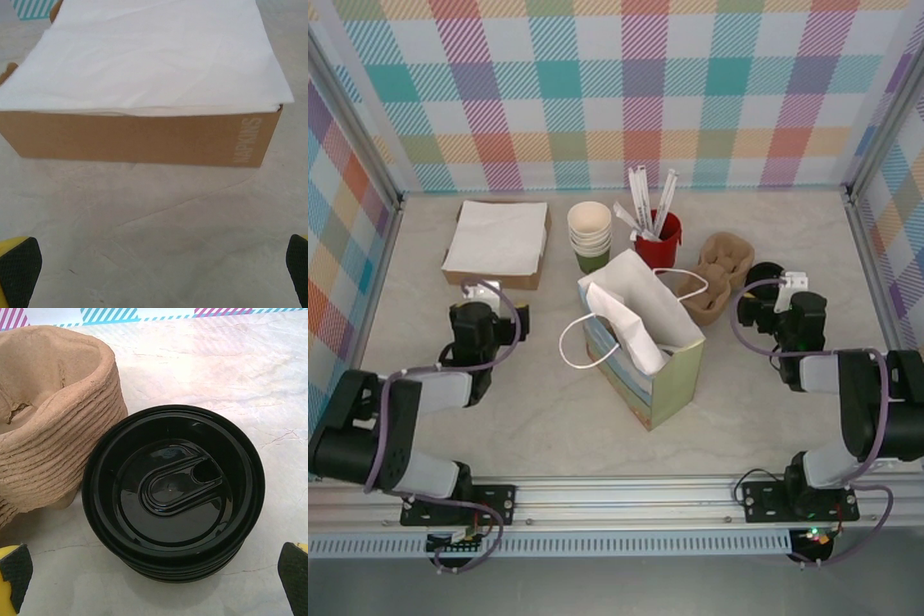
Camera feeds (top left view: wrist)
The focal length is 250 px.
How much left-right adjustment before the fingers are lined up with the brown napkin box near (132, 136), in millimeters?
Left: 21mm.

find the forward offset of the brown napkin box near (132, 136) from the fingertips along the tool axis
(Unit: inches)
3.9in.

